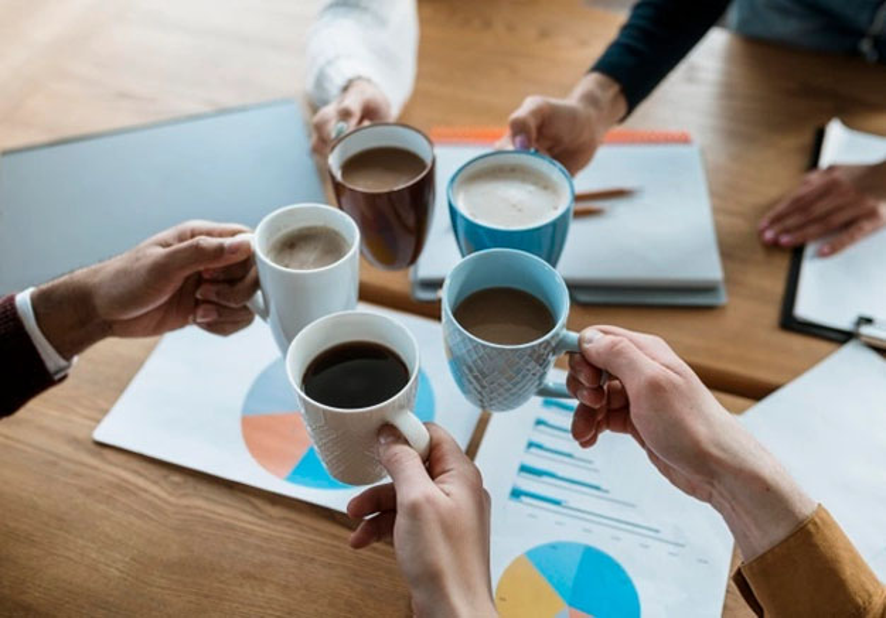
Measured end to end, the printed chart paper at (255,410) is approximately 285 millimetres.
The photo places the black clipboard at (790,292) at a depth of 1058 millimetres.
